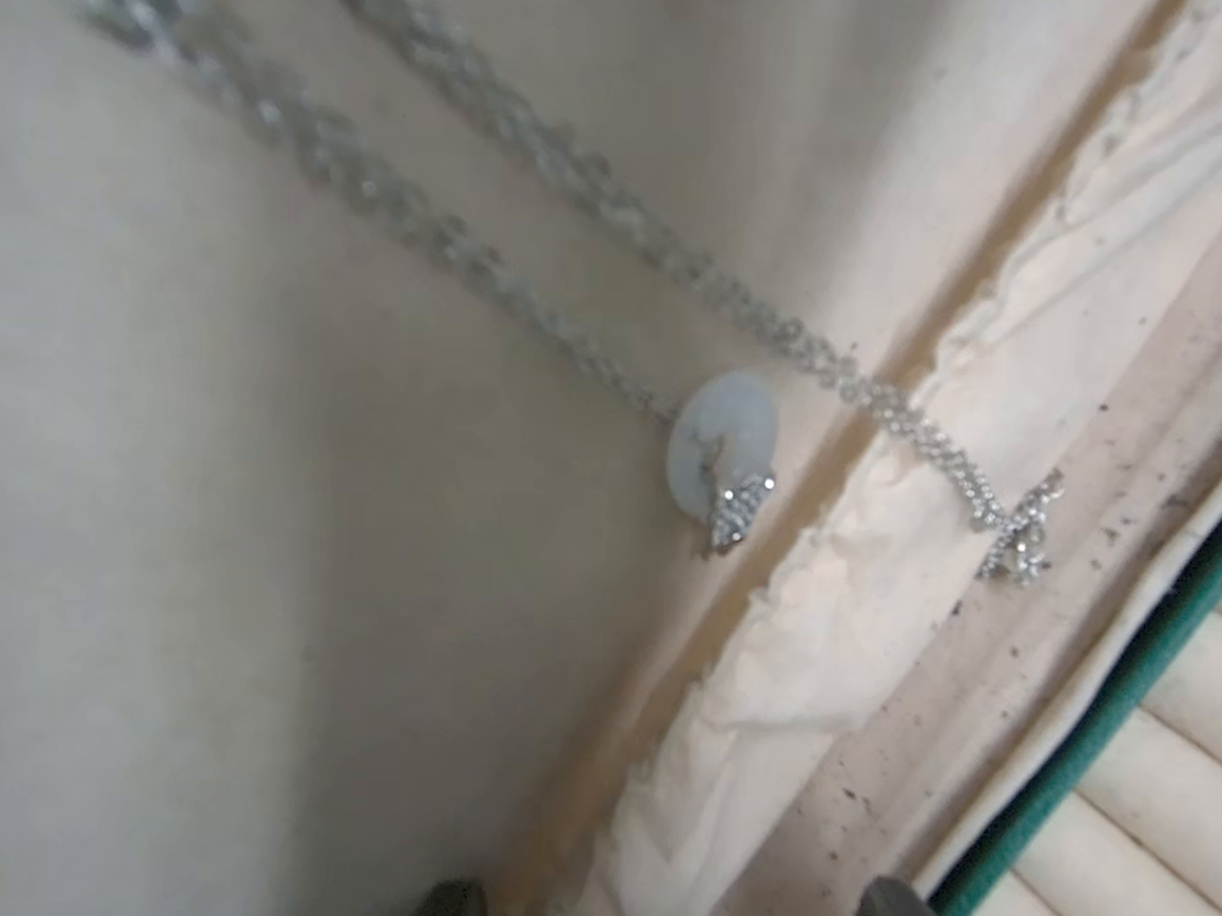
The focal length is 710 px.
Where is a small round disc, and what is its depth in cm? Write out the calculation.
Location: (729, 410)
Opposite edges: (668, 482), (771, 399)
Size in pixels = sqrt((771 - 668)^2 + (482 - 399)^2) = 132 px
Actual size ≈ 1.6 cm
Depth = focal length * actual size / size in pixels = 710 * 1.6 / 132 = 8.6 cm
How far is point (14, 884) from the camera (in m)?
0.061
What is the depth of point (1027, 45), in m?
0.079
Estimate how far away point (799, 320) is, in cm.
8.3
